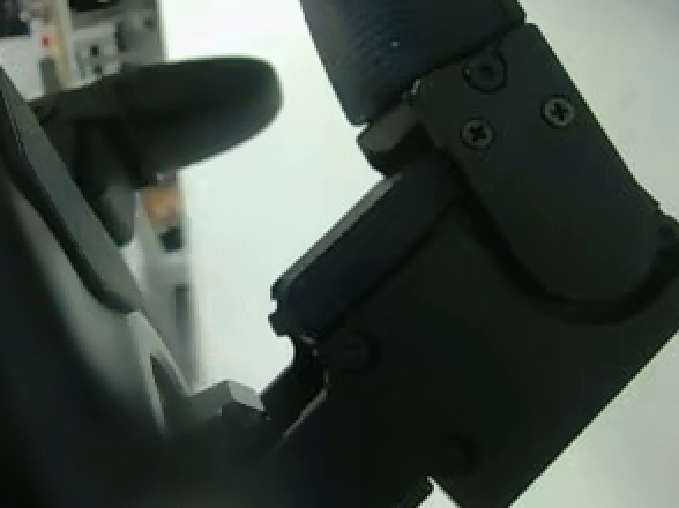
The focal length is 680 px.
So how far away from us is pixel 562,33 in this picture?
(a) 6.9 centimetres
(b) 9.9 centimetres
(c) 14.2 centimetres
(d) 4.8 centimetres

c

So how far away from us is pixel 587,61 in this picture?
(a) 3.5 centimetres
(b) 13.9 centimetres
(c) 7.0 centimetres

b

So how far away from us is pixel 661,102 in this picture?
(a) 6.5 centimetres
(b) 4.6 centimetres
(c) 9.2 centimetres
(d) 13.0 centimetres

d

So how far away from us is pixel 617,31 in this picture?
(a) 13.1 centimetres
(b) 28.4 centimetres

a

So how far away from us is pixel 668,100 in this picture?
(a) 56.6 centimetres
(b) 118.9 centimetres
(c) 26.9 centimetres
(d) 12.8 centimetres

d

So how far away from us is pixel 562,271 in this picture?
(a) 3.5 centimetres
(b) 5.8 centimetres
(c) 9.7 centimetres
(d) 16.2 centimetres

b

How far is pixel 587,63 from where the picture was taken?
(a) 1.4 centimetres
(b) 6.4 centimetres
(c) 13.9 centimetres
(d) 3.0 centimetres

c

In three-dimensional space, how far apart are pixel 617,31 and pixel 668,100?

1.5 centimetres

